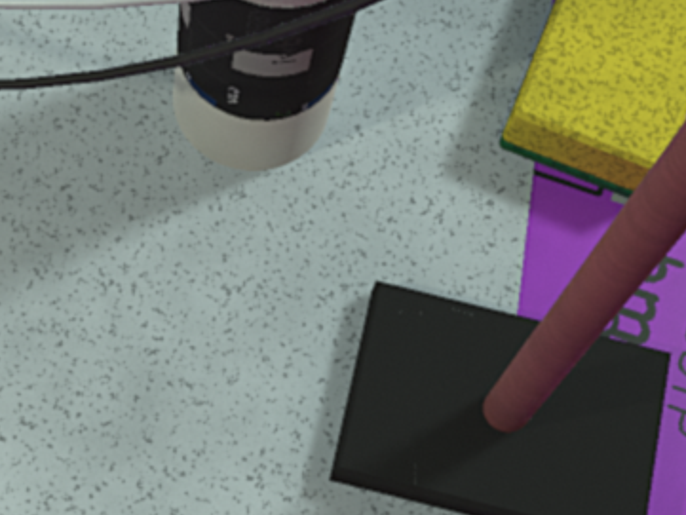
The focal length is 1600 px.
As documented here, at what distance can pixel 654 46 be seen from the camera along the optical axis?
1.993 ft

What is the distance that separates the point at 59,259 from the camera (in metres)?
0.574

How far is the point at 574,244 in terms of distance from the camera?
60.5cm

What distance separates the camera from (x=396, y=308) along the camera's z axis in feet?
1.868

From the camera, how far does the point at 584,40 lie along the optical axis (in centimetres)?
60.5

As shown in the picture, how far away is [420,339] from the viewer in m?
0.566
